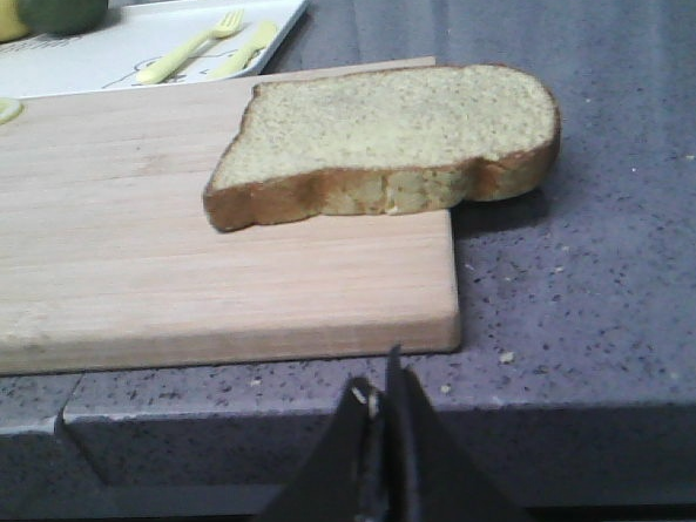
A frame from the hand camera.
What lateral and vertical jog brings the TCP onto the line toward the yellow fork seen at (160, 69), in centimeters? Reply in plain English.

16.3 cm to the left and 5.2 cm up in the tool frame.

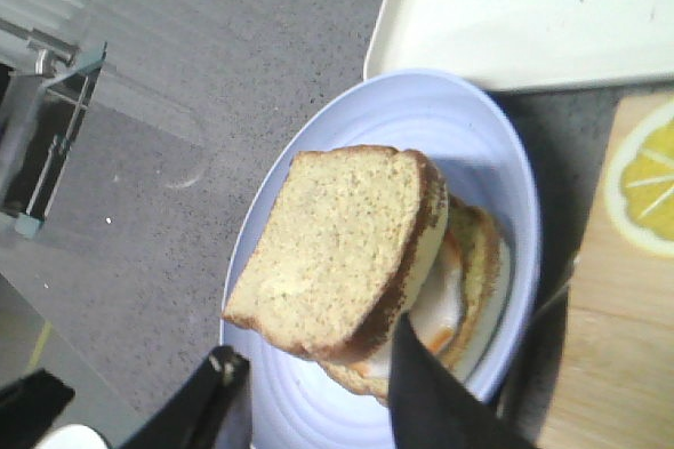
What lateral and vertical jog brings the TCP onto the line toward the plate seen at (322, 437), in centimeters? Reply in plain English.

0.5 cm to the right and 13.9 cm down in the tool frame.

